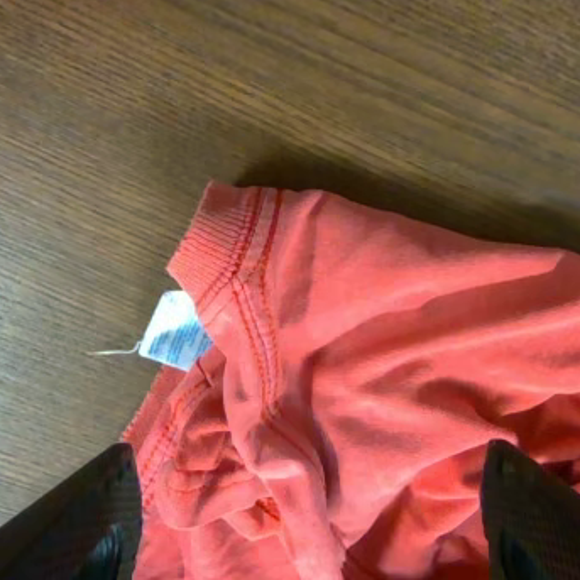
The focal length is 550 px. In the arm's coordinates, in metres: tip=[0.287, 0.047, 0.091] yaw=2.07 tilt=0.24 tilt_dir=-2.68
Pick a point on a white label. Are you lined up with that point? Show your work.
White label: pixel (175, 342)
Going straight down, the gripper lands at: (309, 330)
Error right in the image ≈ -0.047 m
Error up in the image ≈ -0.011 m
Image right, in the arm's axes = (cos(yaw), sin(yaw)) = (cos(2.07), sin(2.07)) = (-0.479, 0.878)
Image up, in the arm's axes = (-sin(yaw), cos(yaw)) = (-0.878, -0.479)
Move = error right × image right + error up × image up = -0.047 × (-0.479, 0.878) + (-0.011) × (-0.878, -0.479) = (0.032, -0.036) m
Goal = tip + move = (0.287, 0.047) + (0.032, -0.036) = (0.319, 0.011) m
Distance to move = √(0.032² + (-0.036)²) = 0.048 m
Lined up (within 0.02 m)? 0.048 ≥ 0.02, so no
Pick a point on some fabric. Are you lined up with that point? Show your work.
Fabric: pixel (416, 340)
Going straight down, the gripper lands at: (309, 330)
Error right in the image ≈ 0.034 m
Error up in the image ≈ -0.004 m
Image right, in the arm's axes = (cos(yaw), sin(yaw)) = (cos(2.07), sin(2.07)) = (-0.479, 0.878)
Image up, in the arm's axes = (-sin(yaw), cos(yaw)) = (-0.878, -0.479)
Move = error right × image right + error up × image up = 0.034 × (-0.479, 0.878) + (-0.004) × (-0.878, -0.479) = (-0.013, 0.032) m
Goal = tip + move = (0.287, 0.047) + (-0.013, 0.032) = (0.274, 0.079) m
Distance to move = √((-0.013)² + 0.032²) = 0.035 m
Lined up (within 0.02 m)? 0.035 ≥ 0.02, so no
